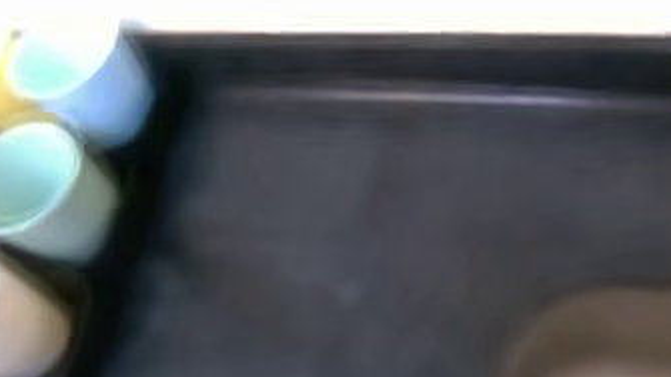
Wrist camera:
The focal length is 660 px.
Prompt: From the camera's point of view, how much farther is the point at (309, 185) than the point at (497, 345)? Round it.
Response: The point at (309, 185) is farther by 9 cm.

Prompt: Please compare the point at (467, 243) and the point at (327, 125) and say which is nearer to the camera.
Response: the point at (467, 243)

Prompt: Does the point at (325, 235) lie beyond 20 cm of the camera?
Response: Yes

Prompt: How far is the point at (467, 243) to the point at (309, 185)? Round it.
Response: The distance is about 12 cm.

